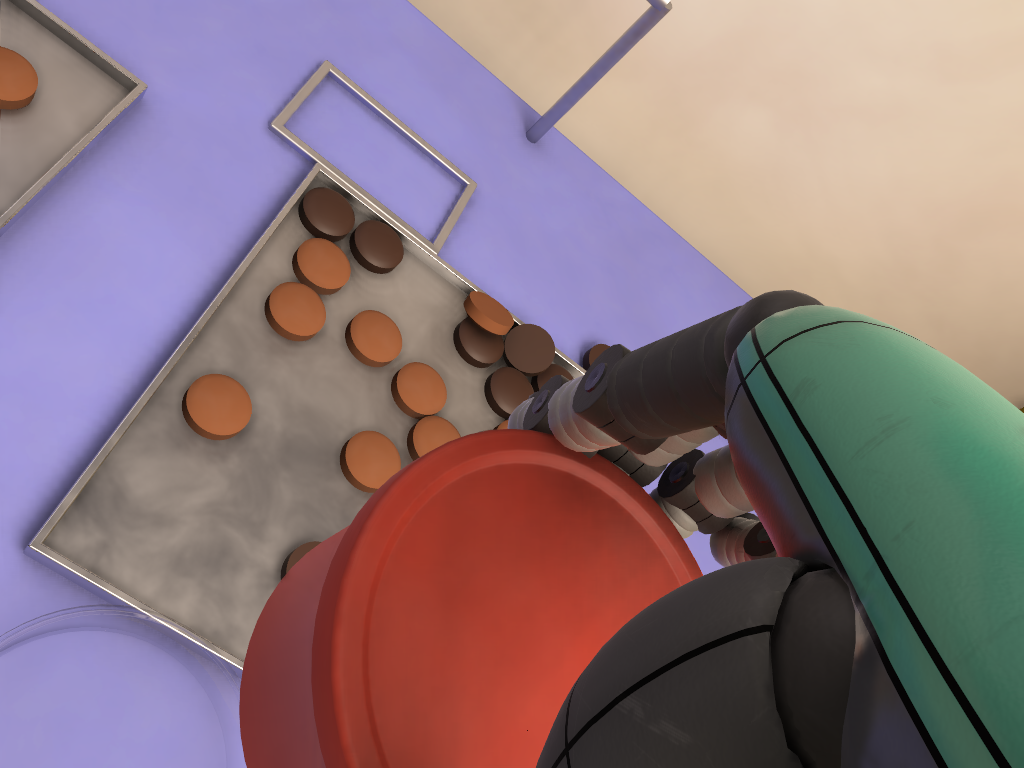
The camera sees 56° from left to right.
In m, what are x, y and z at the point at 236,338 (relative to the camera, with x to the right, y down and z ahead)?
(-0.264, -0.044, 0.921)

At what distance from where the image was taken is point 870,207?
1.503 m

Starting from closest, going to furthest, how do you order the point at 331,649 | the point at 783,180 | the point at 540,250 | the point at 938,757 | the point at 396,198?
the point at 938,757, the point at 331,649, the point at 396,198, the point at 540,250, the point at 783,180

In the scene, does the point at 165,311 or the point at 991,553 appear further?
the point at 165,311

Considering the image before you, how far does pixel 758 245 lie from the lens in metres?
1.623

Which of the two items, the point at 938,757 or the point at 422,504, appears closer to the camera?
the point at 938,757

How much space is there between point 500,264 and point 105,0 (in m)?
0.511

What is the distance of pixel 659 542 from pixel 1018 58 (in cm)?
132.3

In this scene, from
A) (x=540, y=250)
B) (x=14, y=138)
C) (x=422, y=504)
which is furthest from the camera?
(x=540, y=250)

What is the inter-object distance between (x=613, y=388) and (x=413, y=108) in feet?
3.579

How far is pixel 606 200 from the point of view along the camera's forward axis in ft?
4.434

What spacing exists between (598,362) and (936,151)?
1.396 meters

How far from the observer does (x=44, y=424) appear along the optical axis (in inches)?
31.23

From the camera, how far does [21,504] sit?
759 millimetres

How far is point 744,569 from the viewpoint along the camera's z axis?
0.102 metres

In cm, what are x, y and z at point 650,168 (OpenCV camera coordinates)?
(22.7, -35.3, 157.8)

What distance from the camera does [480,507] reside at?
185mm

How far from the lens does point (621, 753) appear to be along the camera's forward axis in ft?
0.332

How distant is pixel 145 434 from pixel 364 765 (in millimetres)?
742

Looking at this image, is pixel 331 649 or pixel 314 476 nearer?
pixel 331 649

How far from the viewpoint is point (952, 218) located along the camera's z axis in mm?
1473

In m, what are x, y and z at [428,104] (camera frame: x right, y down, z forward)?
(-0.106, -0.354, 1.219)

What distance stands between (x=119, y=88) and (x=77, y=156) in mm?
109
